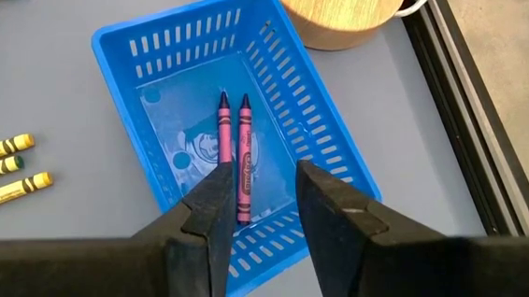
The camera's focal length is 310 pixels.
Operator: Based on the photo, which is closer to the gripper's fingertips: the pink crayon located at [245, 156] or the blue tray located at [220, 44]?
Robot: the pink crayon
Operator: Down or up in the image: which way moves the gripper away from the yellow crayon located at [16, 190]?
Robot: up
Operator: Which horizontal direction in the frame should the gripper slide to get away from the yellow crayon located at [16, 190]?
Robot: right
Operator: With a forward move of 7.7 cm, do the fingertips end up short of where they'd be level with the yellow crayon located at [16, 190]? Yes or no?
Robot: no
